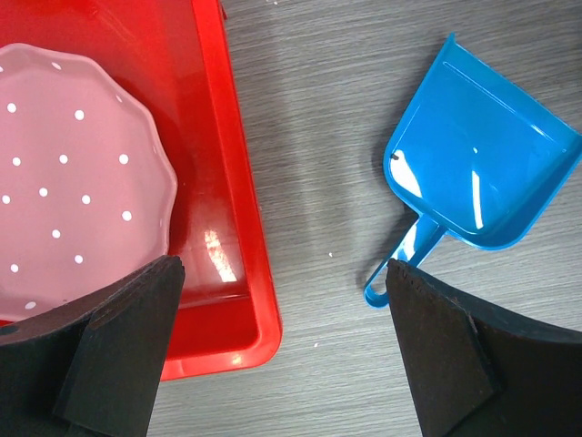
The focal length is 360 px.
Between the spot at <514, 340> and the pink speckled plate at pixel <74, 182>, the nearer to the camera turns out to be the spot at <514, 340>.
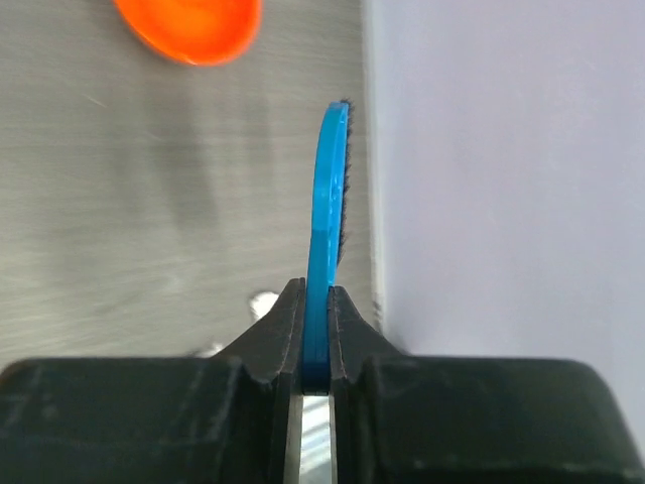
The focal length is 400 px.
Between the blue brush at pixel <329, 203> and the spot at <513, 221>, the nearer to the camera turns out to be the blue brush at pixel <329, 203>.
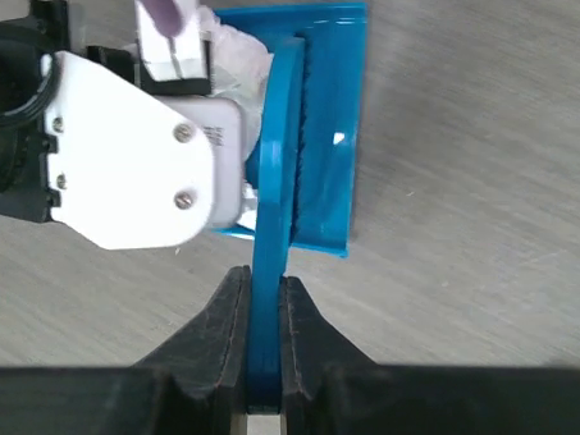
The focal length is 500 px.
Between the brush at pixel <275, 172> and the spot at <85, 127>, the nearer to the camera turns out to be the brush at pixel <275, 172>.
